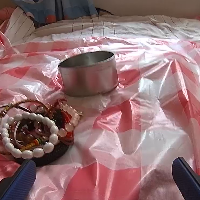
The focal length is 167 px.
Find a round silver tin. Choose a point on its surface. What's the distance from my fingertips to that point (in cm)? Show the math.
Where the fingertips would meet: at (105, 160), depth ≈ 12.9 cm
Round silver tin: at (88, 74), depth ≈ 23.9 cm
Forward = object depth - fingertip depth = 23.9 - 12.9 = 11.0 cm
Right of the fingertips ≈ -2.4 cm
Down from the fingertips ≈ -9.5 cm
Distance = √(forward² + right² + down²) = √(11.0² + (-2.4)² + (-9.5)²) = 14.7 cm
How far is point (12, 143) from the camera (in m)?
0.146
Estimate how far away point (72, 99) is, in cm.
25.3
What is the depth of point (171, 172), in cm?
12.3
